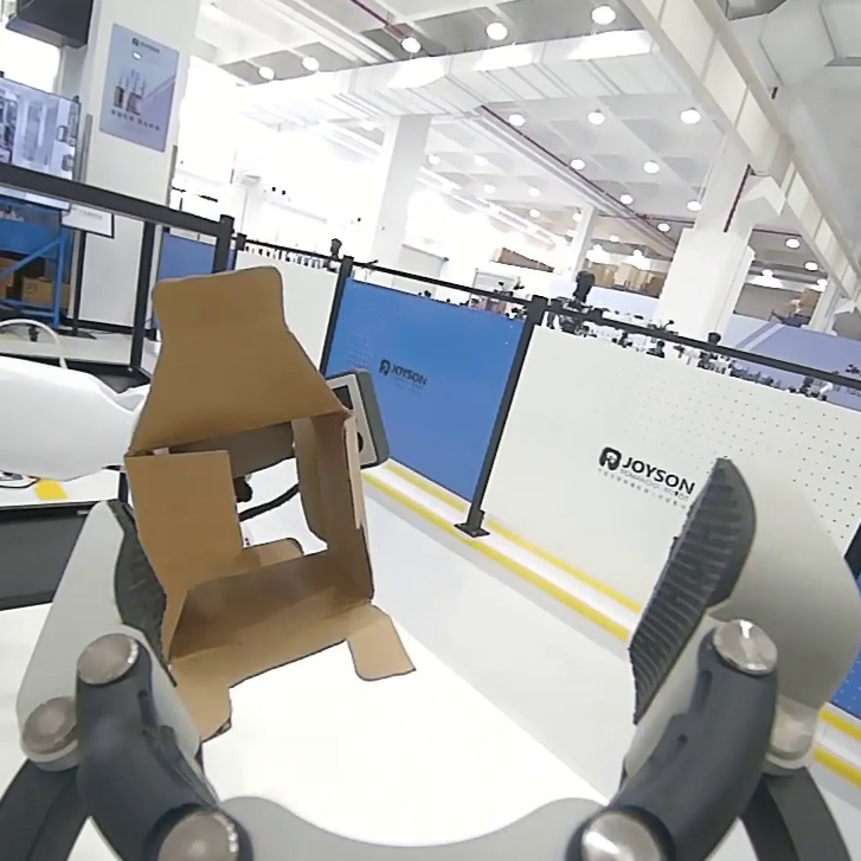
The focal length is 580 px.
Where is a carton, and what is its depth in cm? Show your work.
Location: (239, 400)
Endpoints: (194, 278), (288, 662)
Apparent span = sqrt((288 - 194)**2 + (662 - 278)**2) = 395 px
Real span ~ 13.7 cm
Distance = focal length * real span / apparent span = 580 * 13.7 / 395 = 20.1 cm
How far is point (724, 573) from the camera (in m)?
0.081
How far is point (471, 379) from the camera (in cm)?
263.5
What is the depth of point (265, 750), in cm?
54.6
